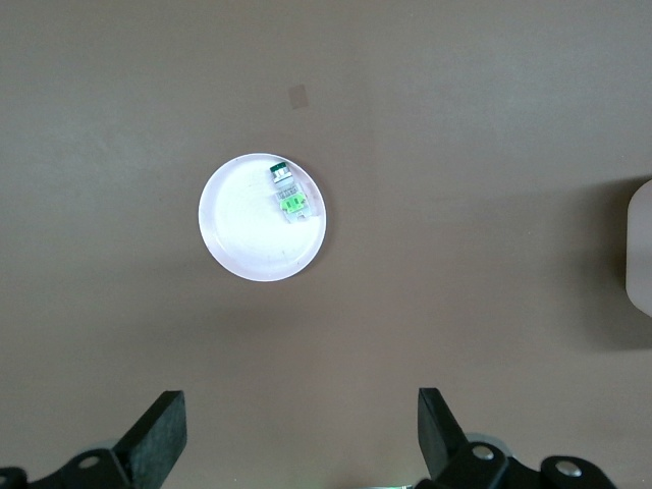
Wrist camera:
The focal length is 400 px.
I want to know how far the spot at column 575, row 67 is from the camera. 0.517 meters
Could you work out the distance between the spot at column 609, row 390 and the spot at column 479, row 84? 0.503 meters
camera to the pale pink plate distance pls 0.588 meters
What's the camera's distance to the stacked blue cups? I don't see any stacked blue cups in this image.
